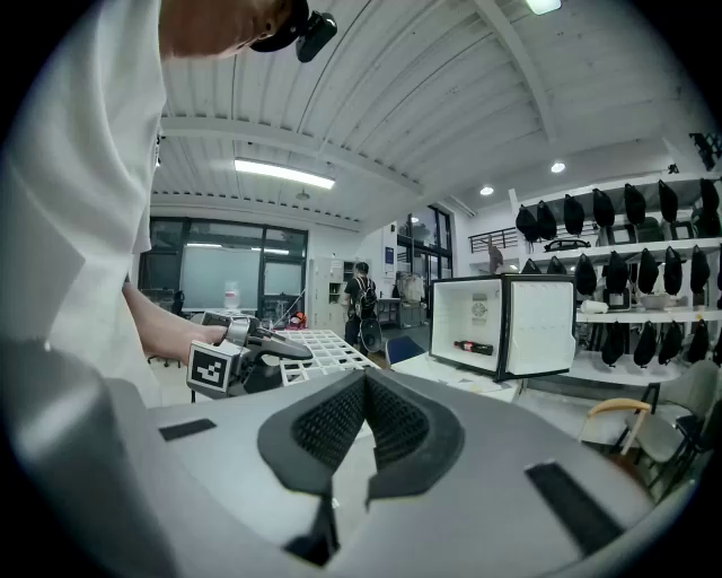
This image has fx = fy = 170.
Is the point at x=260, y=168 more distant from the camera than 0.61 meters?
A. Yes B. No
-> A
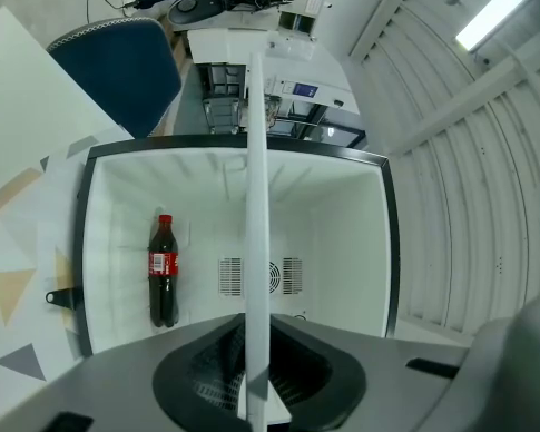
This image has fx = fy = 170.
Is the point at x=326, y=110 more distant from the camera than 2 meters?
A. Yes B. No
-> A
